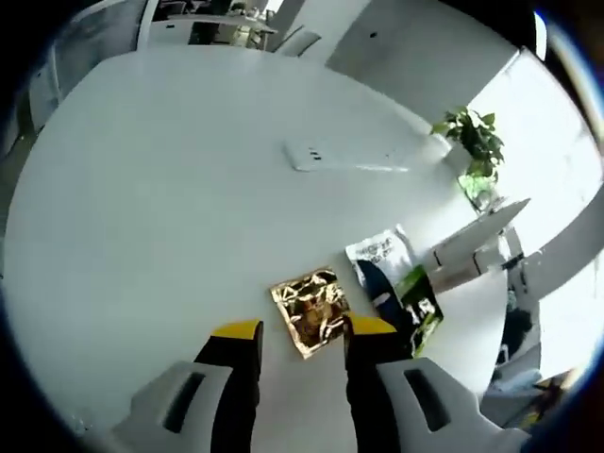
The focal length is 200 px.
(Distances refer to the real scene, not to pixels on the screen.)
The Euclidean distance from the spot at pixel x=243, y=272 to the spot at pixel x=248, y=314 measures 33 mm.
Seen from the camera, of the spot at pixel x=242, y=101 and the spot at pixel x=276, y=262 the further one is the spot at pixel x=242, y=101.
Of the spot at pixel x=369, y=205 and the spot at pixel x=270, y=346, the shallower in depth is the spot at pixel x=270, y=346.
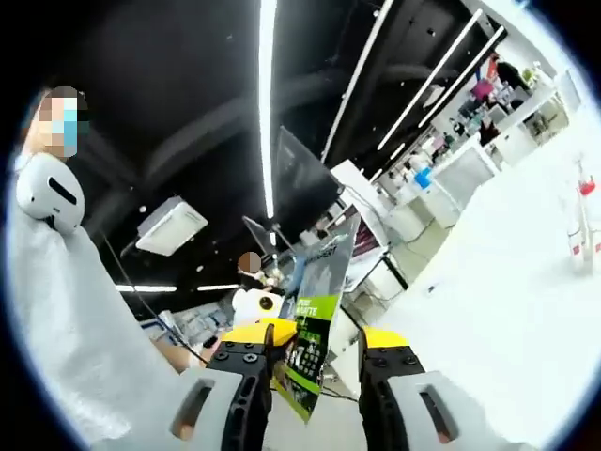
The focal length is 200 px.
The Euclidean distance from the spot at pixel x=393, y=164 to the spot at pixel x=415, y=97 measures 2219 mm.
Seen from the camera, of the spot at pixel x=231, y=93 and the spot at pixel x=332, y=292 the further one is the spot at pixel x=231, y=93.
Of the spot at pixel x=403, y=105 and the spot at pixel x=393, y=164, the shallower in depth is the spot at pixel x=403, y=105.
